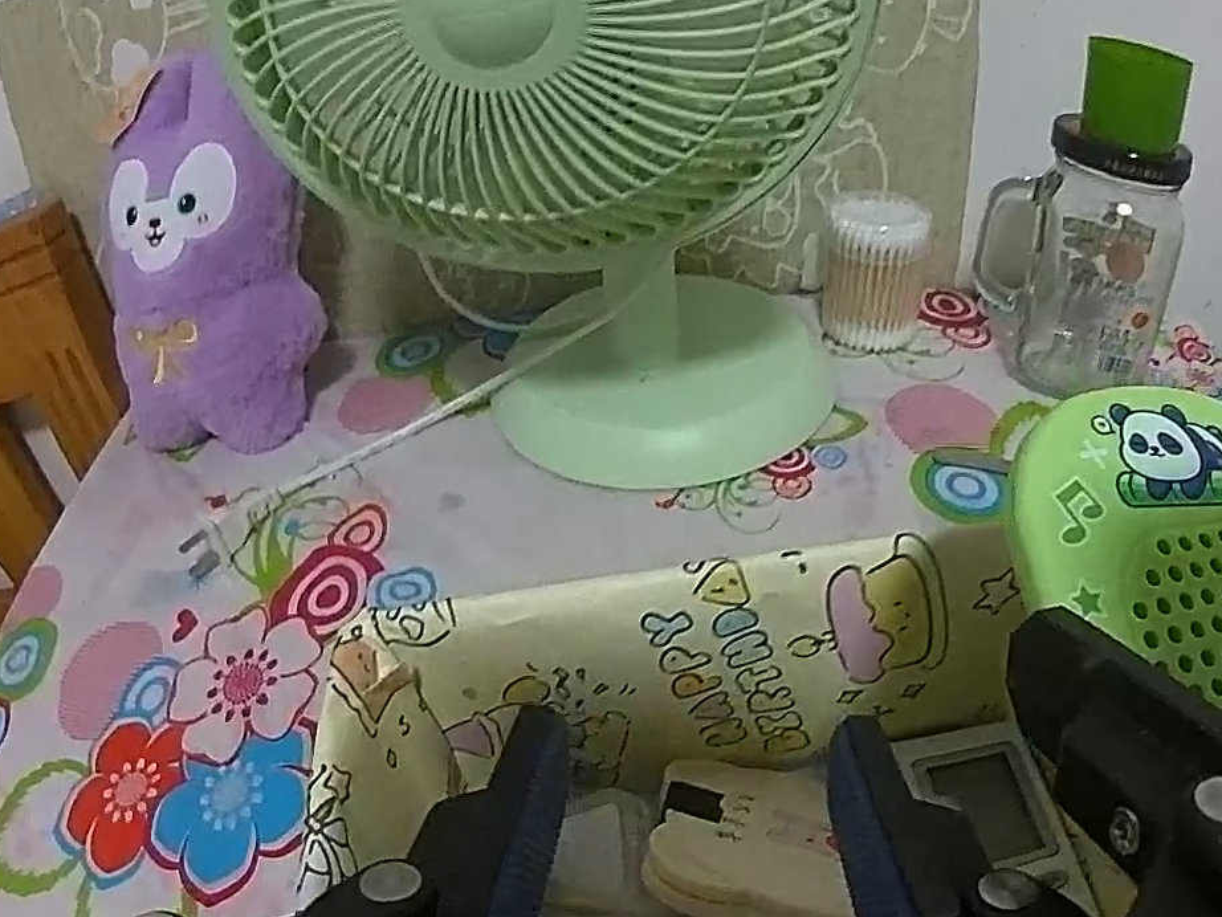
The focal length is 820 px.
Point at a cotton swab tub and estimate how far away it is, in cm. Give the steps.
Position in the image: (872, 267)
Opposite edges: (822, 271), (922, 274)
Apparent span = √((922 − 822)² + (274 − 271)²) = 100 px
Actual span ≈ 5.3 cm
Depth = focal length × actual span / apparent span = 820 × 5.3 / 100 = 43.5 cm
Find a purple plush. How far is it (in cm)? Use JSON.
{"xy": [204, 267], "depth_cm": 33.7}
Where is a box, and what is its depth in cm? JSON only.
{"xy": [631, 638], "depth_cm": 18.8}
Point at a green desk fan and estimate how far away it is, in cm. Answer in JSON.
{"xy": [552, 56], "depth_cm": 19.8}
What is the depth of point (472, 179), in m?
0.233
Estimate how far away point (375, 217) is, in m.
0.264
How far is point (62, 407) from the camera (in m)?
0.427
